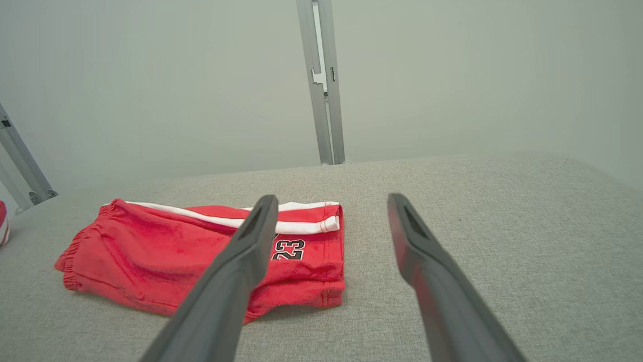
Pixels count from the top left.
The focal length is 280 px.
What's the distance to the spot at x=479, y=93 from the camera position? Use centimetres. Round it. About 70 cm
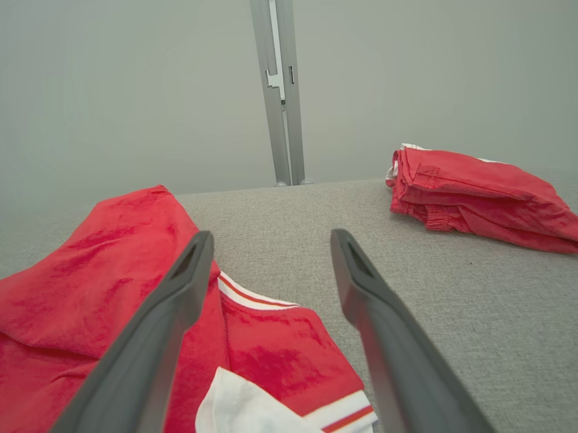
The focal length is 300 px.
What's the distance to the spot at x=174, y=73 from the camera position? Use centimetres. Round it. About 63 cm
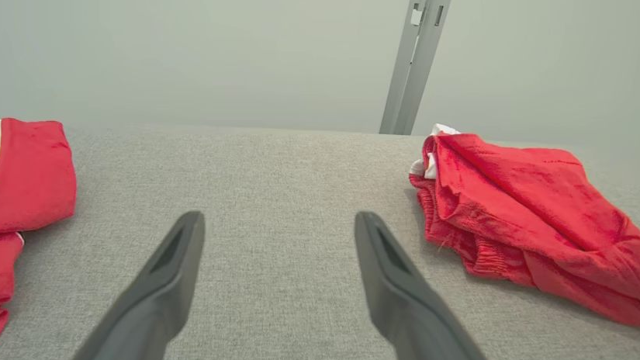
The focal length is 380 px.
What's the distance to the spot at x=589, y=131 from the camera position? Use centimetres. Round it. About 94 cm
